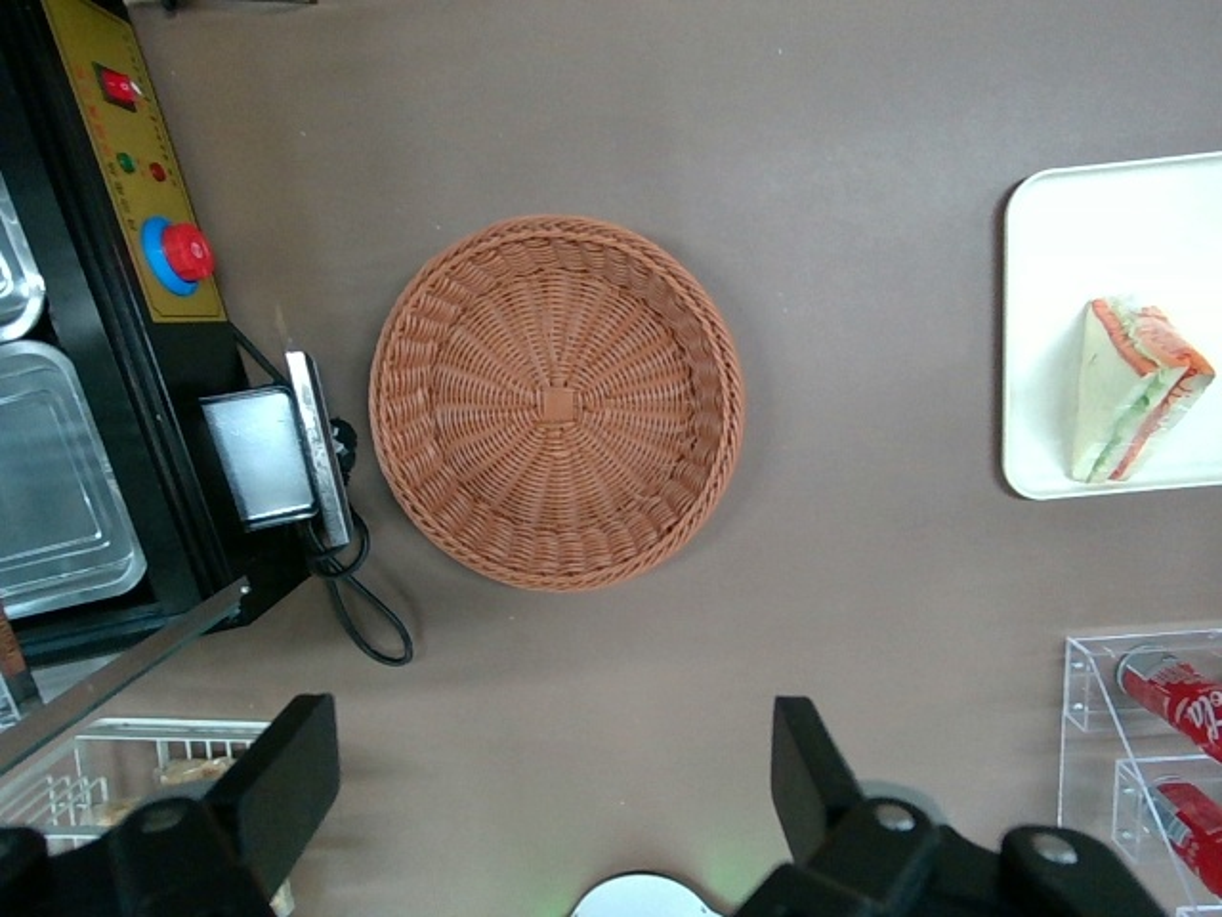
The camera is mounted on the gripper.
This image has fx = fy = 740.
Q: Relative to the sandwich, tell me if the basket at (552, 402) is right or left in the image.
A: left
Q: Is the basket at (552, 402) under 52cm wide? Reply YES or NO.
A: YES
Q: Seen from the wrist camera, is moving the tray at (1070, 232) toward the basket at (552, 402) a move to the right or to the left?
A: left
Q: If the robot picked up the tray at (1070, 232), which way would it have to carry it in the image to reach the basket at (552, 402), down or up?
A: down
